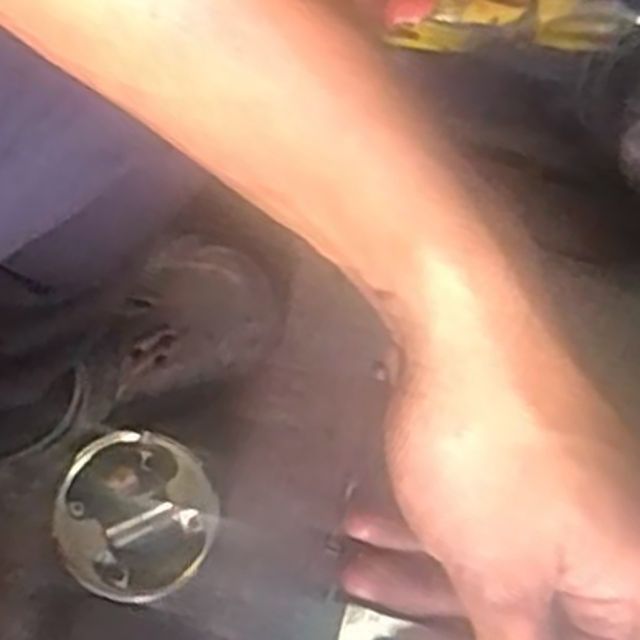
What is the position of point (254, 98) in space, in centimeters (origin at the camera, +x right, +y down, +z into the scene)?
(-1.7, -5.6, 28.0)

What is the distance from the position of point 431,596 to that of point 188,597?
362mm

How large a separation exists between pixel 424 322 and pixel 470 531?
0.172ft

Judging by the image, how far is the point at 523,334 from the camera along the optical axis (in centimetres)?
27.3

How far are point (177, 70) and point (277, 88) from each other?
0.093ft

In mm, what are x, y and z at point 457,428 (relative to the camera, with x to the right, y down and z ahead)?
(33, 26, 270)

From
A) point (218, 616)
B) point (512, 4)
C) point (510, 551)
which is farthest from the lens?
point (218, 616)

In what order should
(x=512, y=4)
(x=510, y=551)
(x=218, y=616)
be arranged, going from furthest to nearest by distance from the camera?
(x=218, y=616) → (x=512, y=4) → (x=510, y=551)

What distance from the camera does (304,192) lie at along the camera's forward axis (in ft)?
0.944

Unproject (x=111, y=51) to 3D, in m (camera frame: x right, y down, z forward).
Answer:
(-0.055, -0.070, 0.289)

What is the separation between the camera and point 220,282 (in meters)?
0.666

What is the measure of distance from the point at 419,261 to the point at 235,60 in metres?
0.068

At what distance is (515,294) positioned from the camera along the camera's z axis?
0.892 feet

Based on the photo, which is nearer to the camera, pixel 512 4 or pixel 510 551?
pixel 510 551

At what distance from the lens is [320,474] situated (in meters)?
0.680

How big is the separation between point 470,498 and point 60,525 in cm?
36.8

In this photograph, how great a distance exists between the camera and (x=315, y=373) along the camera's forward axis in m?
0.694

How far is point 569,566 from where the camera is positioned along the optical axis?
279 mm

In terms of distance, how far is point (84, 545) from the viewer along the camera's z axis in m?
0.588

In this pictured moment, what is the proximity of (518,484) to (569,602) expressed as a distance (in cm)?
4.5

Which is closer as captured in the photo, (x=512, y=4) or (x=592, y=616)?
(x=592, y=616)

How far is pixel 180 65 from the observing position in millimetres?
284

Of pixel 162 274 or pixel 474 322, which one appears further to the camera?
pixel 162 274
